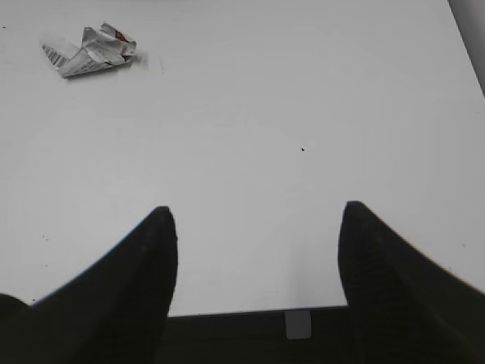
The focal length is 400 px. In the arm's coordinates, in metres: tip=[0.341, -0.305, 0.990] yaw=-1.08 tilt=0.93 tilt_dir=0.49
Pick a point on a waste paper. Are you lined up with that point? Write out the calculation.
Waste paper: pixel (89, 51)
Going straight down, the gripper lands at: (257, 317)
Offset right in the image ≈ -0.154 m
Offset up in the image ≈ 0.228 m
Image right, in the arm's axes = (cos(yaw), sin(yaw)) = (cos(-1.08), sin(-1.08)) = (0.471, -0.882)
Image up, in the arm's axes = (-sin(yaw), cos(yaw)) = (0.882, 0.471)
Move = offset right × image right + offset up × image up = -0.154 × (0.471, -0.882) + 0.228 × (0.882, 0.471) = (0.129, 0.243) m
Goal = tip + move = (0.341, -0.305) + (0.129, 0.243) = (0.470, -0.062) m
Distance to move = √(0.129² + 0.243²) = 0.275 m
Lined up (within 0.02 m)? 0.275 ≥ 0.02, so no
